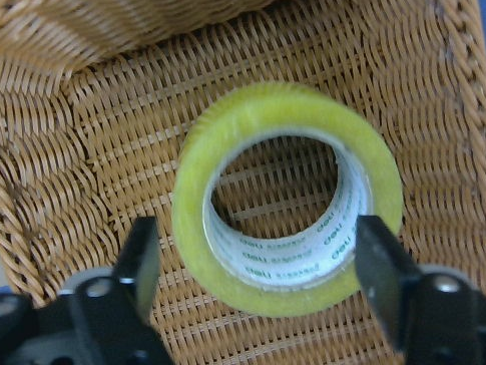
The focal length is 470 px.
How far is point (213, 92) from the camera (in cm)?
27.5
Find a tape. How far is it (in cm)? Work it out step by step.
Position in the image: (295, 275)
Edge pixels: (214, 294), (345, 107)
Size in the image = √((345 - 214)² + (294 - 107)²) = 228 px
Physical size ≈ 11.2 cm
Distance = focal length · physical size / size in the image = 470 · 11.2 / 228 = 23.1 cm
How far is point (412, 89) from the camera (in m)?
0.253
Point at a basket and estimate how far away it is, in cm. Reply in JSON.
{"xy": [79, 69], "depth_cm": 26.9}
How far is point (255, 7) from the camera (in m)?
0.264
